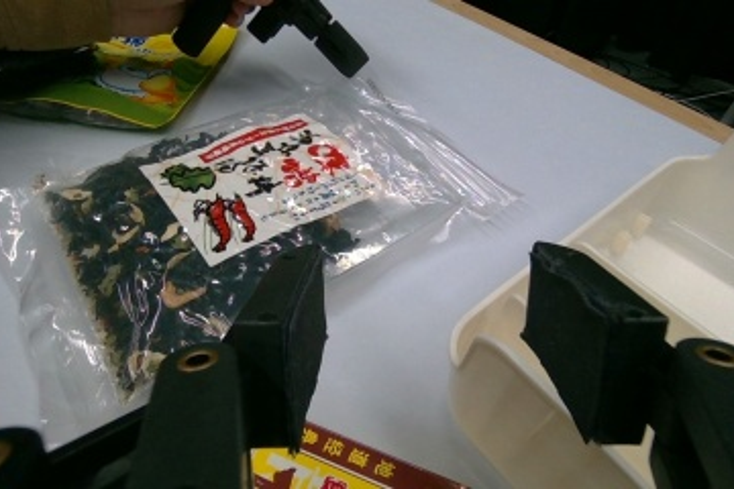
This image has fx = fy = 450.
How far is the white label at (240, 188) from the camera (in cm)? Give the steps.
Physical span ≈ 12.3 cm
Edge pixels: (178, 216), (346, 142)
Span in the image = √((346 − 178)² + (216 − 142)²) = 184 px
Distance from the camera = focal length × physical span / span in the image = 450 × 12.3 / 184 = 30.1 cm
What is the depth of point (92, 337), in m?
0.226
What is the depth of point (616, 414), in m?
0.073
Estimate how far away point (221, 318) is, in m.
0.218
